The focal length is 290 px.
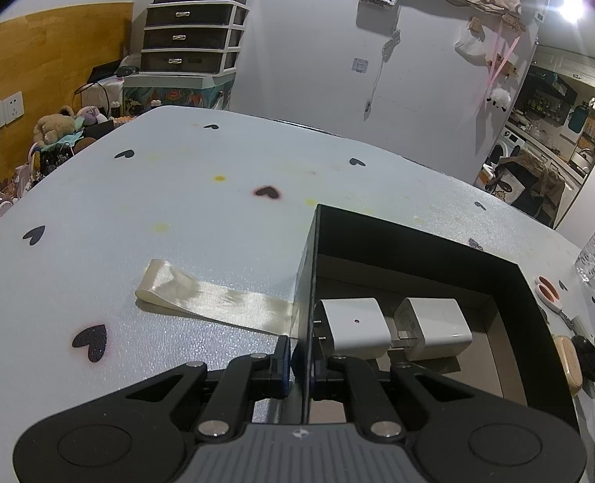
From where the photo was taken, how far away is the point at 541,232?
1.666 feet

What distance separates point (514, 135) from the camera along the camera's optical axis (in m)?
2.147

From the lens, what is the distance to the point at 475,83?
899 mm

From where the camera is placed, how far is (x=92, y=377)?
0.136m

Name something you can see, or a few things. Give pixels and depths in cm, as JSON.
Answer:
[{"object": "ribbon strip", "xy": [211, 299], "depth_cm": 20.5}, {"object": "black box", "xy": [418, 244], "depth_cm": 21.6}]

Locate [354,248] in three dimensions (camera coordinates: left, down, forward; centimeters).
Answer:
(-4.4, 0.5, 22.2)

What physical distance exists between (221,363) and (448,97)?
1239mm

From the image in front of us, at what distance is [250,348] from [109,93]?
1078mm

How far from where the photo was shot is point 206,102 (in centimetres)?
88.6

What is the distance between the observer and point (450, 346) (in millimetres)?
187

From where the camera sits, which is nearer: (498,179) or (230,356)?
(230,356)

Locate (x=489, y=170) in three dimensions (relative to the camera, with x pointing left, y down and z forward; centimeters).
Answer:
(-97.0, -39.3, 122.7)

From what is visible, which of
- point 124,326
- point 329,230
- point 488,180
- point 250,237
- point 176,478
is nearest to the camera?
point 176,478

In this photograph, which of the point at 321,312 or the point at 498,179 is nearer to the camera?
the point at 321,312

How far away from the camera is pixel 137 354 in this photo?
159 millimetres

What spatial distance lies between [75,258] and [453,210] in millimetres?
502

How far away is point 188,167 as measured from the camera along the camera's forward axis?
13.65 inches

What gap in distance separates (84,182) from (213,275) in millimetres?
234
